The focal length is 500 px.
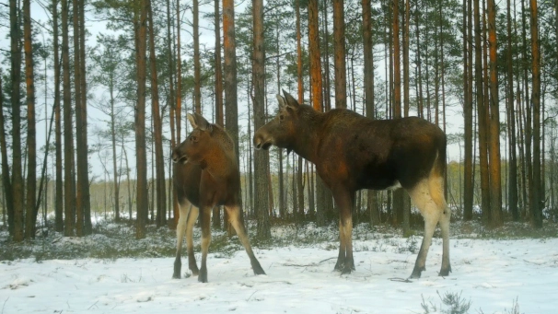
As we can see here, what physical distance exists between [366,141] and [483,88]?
72.1 feet

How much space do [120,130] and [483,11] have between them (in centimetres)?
3288

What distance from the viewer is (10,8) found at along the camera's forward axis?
18723 mm

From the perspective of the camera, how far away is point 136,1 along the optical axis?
28.7 feet

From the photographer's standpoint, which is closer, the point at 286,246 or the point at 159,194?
the point at 286,246

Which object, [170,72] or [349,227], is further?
[170,72]

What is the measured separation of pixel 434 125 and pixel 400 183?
97cm

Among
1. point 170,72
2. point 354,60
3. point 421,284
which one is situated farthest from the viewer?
point 354,60

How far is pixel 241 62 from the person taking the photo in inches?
1348

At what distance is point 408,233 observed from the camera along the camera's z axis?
1605 centimetres

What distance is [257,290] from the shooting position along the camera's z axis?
239 inches

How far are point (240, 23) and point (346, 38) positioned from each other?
6.78 m

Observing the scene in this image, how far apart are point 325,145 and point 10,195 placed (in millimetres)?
19352

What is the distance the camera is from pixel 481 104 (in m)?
23.2

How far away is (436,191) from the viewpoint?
713 cm

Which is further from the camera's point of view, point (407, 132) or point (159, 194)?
point (159, 194)

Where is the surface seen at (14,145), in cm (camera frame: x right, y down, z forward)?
(-967, -41, 1837)

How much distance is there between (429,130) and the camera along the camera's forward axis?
703 centimetres

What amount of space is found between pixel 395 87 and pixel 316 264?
13.9m

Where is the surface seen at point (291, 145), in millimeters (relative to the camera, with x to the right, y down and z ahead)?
(204, -196, 8152)

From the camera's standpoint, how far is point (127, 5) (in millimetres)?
8427

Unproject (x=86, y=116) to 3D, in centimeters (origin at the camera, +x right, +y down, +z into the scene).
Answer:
(-955, -201, 2480)

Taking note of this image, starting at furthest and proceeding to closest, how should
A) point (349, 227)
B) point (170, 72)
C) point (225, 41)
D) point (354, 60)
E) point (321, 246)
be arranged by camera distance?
point (354, 60) > point (170, 72) > point (225, 41) > point (321, 246) > point (349, 227)
